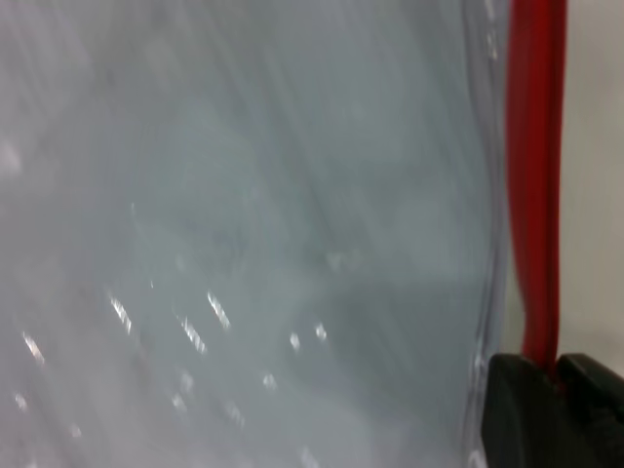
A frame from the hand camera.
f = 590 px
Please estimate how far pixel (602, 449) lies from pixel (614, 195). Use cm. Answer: roughly 14 centimeters
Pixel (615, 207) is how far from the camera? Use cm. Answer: roughly 22 centimeters
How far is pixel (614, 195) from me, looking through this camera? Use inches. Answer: roughly 9 inches
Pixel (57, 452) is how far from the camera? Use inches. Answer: roughly 8 inches
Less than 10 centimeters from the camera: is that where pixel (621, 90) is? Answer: nope
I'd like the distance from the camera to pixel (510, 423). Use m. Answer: roughly 0.10 meters
